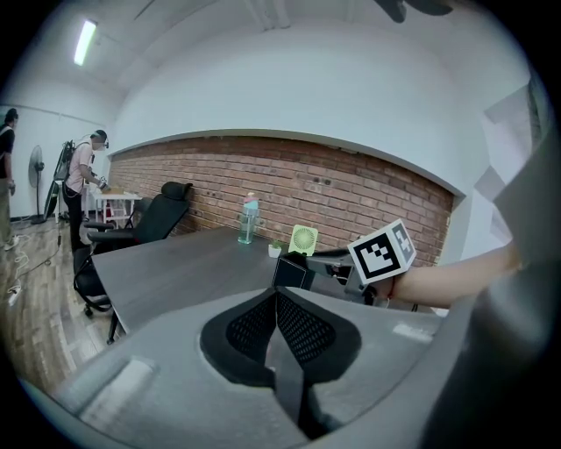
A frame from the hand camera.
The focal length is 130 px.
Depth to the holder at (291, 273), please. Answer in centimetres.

32.8 cm

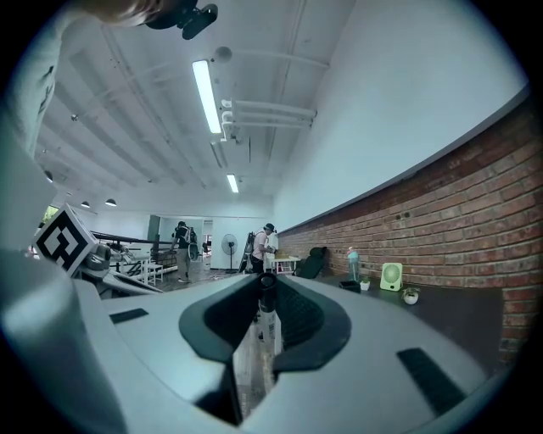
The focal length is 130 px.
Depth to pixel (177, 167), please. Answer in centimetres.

378.6 cm

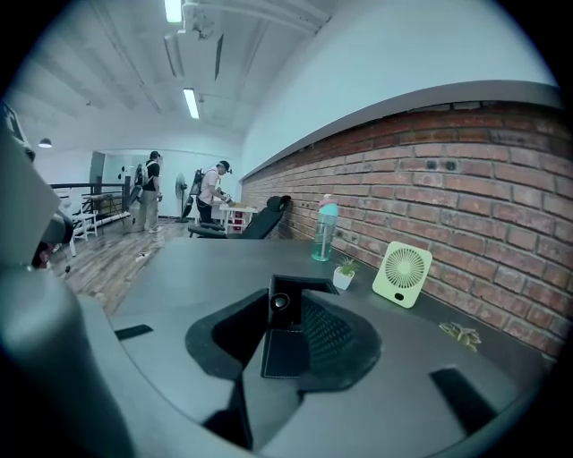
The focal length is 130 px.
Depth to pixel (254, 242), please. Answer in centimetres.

66.7 cm

